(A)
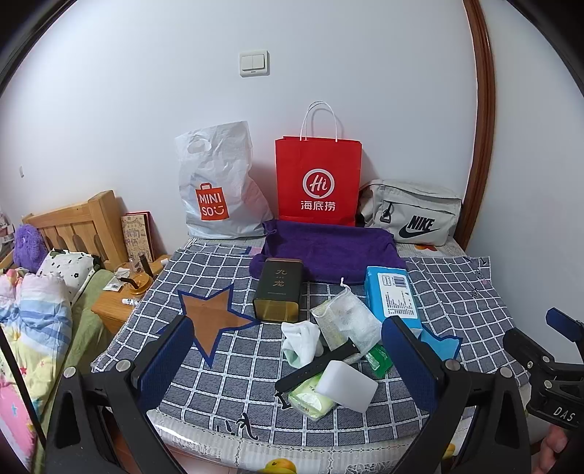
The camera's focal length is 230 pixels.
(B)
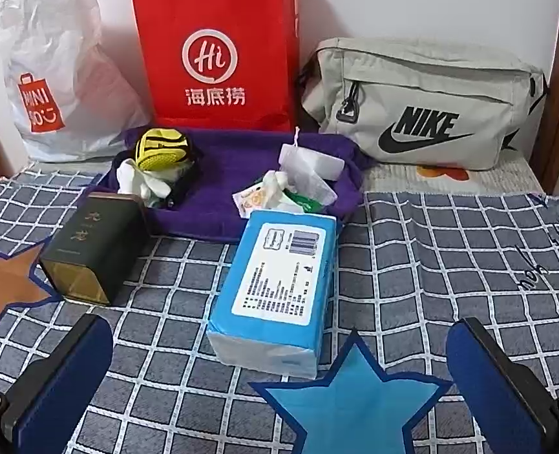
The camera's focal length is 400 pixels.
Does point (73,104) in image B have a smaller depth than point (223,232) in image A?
Yes.
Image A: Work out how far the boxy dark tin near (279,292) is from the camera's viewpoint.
37.9 centimeters.
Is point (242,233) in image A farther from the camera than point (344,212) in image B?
Yes.
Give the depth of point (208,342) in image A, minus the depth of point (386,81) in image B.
-16.4 centimeters.
